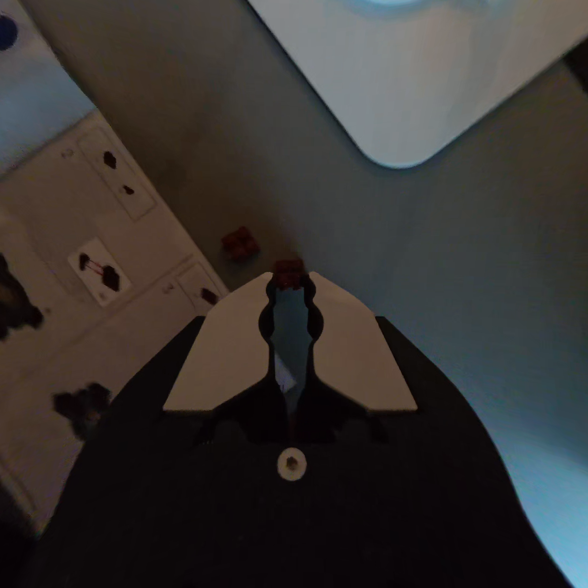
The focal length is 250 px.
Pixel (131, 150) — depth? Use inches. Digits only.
5.7

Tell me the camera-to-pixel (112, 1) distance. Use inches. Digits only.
5.6

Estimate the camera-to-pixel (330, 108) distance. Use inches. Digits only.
5.6

